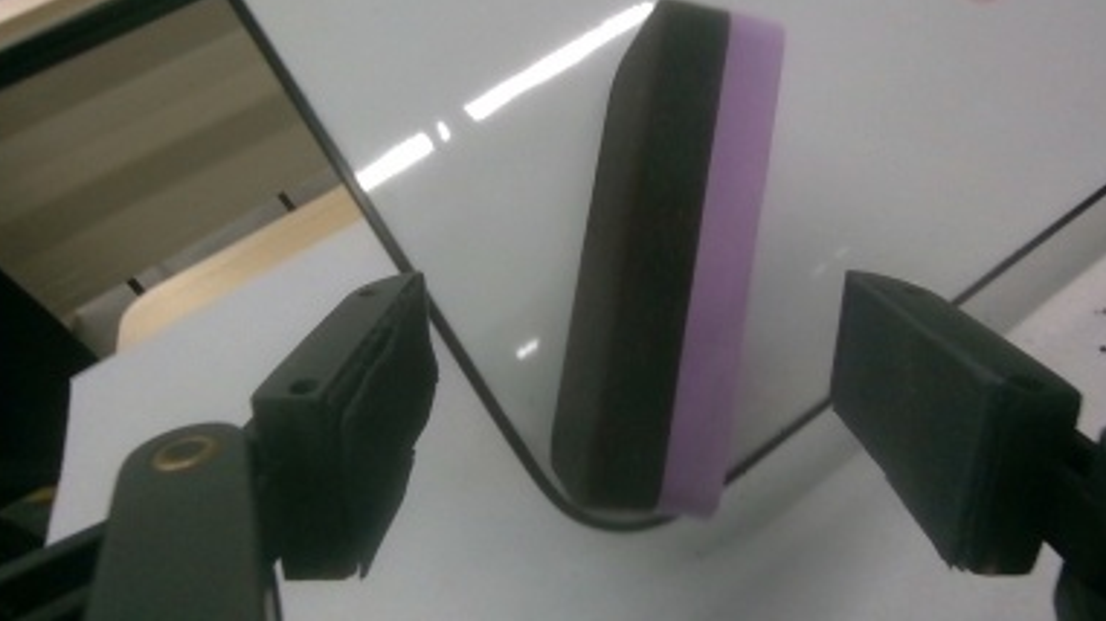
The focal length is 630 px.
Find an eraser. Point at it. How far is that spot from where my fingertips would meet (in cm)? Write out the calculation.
Where the fingertips would meet: at (625, 314), depth ≈ 11.4 cm
Eraser: at (674, 259), depth ≈ 12.9 cm
Forward = object depth − fingertip depth = 12.9 − 11.4 = 1.5 cm
Right of the fingertips ≈ 1.1 cm
Down from the fingertips ≈ -1.0 cm
Distance = √(forward² + right² + down²) = √(1.5² + 1.1² + (-1.0)²) = 2.1 cm
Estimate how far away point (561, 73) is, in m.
0.175
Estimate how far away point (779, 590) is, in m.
0.177
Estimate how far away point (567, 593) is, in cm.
19.3
